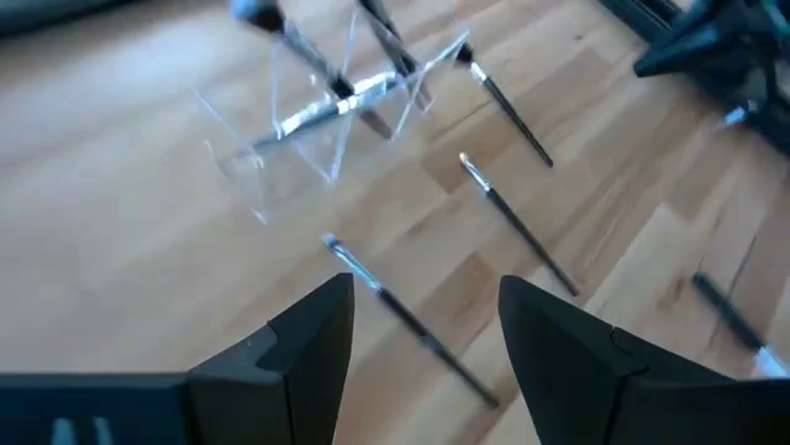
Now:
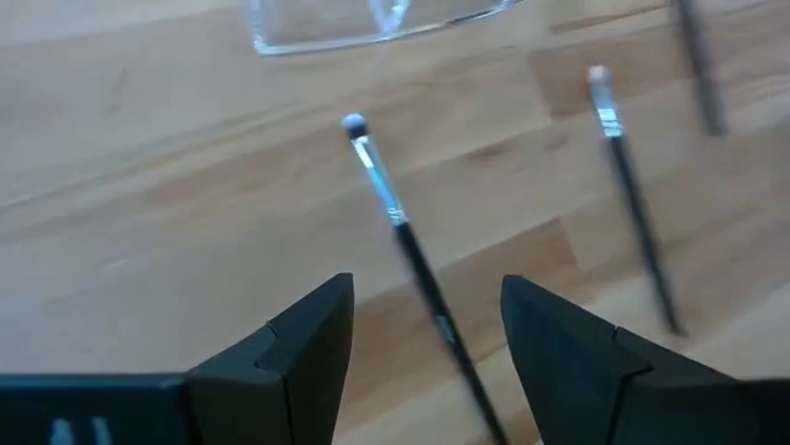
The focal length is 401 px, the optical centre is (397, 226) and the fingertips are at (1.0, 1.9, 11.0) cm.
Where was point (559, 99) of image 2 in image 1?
[447, 180]
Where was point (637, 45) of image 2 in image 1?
[481, 131]
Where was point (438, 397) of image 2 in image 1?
[443, 388]
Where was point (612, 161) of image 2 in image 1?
[493, 205]
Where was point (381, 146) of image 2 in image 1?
[350, 247]
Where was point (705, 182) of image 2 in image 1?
[555, 197]
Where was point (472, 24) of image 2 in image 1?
[379, 155]
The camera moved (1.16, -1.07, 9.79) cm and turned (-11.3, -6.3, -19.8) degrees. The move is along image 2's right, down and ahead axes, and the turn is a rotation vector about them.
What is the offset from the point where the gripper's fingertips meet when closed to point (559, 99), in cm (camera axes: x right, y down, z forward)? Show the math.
Match in image 1: (447, 180)
Lens distortion: small
With the camera's turn undone = (447, 180) rotated by (11.3, 6.3, 19.8) degrees = (522, 126)
Shift in x = 522 - 559 = -37 px
Pixels from centre = 522 - 397 = 125 px
Depth = (focal length * move right - pixels from centre * move ahead) / shift = (401 * 1.16 - 125 * 9.79) / (-37) = (465.16 - 1223.75) / (-37) = -758.59 / (-37) = 20.5 cm
Right of the camera = (x - centre x) * depth / focal length = (559 - 397) * 20.5 / 401 = 8.3 cm
Down from the camera = (y - centre y) * depth / focal length = (99 - 226) * 20.5 / 401 = -6.5 cm
From the fingertips = (right, down, depth) - fingertips = (8.3, -6.5, 20.5) - (1.0, 1.9, 11.0) = (7.3, -8.4, 9.5) cm
Between the fingers? no
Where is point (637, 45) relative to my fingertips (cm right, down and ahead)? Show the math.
Match in image 1: (481, 131)
Lens distortion: small
With the camera's turn undone = (481, 131) rotated by (11.3, 6.3, 19.8) degrees = (579, 85)
Shift in x = 579 - 637 = -58 px
Pixels from centre = 579 - 397 = 182 px
Depth = (focal length * move right - pixels from centre * move ahead) / shift = (401 * 1.16 - 182 * 9.79) / (-58) = (465.16 - 1781.78) / (-58) = -1316.62 / (-58) = 22.7 cm
Right of the camera ~ 13.7 cm
Down from the camera ~ -10.4 cm
From the fingertips = (right, down, depth) - fingertips = (13.7, -10.4, 22.7) - (1.0, 1.9, 11.0) = (12.7, -12.3, 11.7) cm
Between the fingers? no
